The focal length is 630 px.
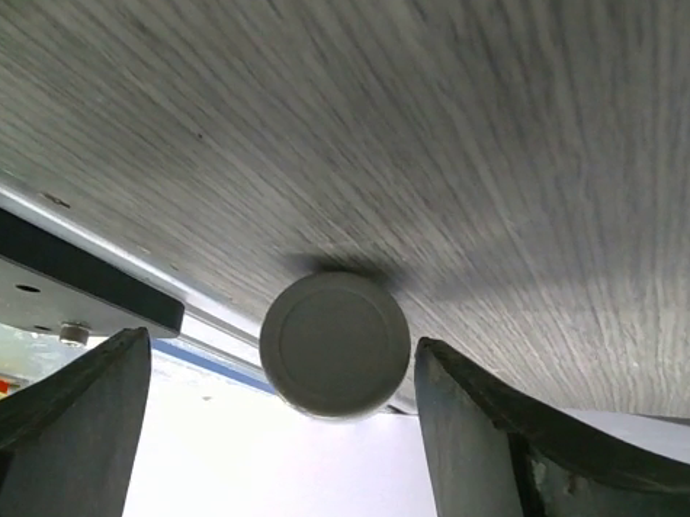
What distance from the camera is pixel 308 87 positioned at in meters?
0.080

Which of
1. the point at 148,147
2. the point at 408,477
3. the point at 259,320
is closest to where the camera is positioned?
the point at 148,147

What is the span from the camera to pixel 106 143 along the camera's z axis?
0.099m

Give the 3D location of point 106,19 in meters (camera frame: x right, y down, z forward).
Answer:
(-0.028, -0.028, 0.071)

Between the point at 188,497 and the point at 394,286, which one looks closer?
the point at 394,286

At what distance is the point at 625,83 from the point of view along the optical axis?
74 mm

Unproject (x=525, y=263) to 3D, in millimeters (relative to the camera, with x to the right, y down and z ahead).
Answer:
(36, 1, 130)

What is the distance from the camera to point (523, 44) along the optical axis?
6.9cm

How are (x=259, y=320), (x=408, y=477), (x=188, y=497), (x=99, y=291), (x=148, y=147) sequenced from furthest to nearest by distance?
(x=188, y=497) > (x=408, y=477) > (x=259, y=320) > (x=99, y=291) > (x=148, y=147)

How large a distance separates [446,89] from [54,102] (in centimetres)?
5.6

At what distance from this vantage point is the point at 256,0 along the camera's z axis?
0.218 ft

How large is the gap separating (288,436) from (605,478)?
34.2 centimetres

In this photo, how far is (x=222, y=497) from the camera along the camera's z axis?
15.47 inches

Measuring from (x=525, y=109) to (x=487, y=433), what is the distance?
46 millimetres

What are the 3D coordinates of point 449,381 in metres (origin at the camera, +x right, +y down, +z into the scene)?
(0.018, 0.022, 0.114)

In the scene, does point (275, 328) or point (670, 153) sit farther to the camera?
point (275, 328)

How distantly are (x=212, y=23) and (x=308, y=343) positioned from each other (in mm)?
80

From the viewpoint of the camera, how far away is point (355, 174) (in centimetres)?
10.2

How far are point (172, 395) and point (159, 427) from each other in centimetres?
2.4

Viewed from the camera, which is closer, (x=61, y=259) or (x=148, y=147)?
(x=148, y=147)

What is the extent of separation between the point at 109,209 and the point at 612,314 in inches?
4.64

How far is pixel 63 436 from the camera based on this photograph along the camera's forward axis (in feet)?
0.292

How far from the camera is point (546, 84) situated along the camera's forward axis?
76 mm
